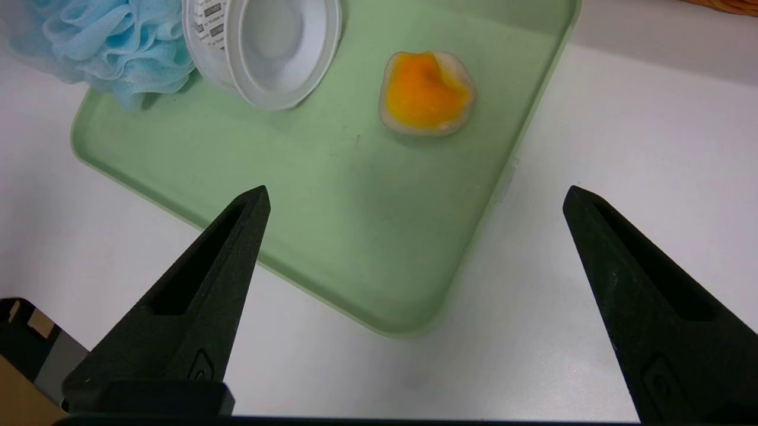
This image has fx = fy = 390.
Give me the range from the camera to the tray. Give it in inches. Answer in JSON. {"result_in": 10.7}
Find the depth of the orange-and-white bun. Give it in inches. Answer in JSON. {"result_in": 9.1}
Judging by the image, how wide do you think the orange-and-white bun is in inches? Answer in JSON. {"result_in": 2.4}
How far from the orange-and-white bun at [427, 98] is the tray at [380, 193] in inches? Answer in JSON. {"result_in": 2.9}
